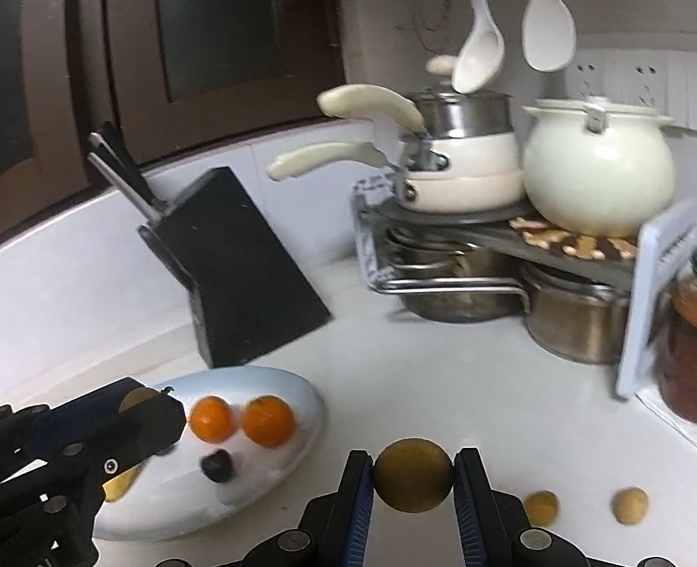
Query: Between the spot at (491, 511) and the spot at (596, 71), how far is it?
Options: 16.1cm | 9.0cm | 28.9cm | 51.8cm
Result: 51.8cm
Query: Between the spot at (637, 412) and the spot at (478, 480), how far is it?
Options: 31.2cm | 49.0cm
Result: 31.2cm
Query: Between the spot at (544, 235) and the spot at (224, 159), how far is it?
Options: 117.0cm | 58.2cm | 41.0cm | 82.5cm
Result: 41.0cm
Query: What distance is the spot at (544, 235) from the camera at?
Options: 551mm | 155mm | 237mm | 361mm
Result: 361mm
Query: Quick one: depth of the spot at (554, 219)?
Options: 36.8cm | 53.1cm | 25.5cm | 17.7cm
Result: 36.8cm
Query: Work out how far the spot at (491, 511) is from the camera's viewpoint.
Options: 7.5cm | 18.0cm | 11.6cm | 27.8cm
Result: 7.5cm
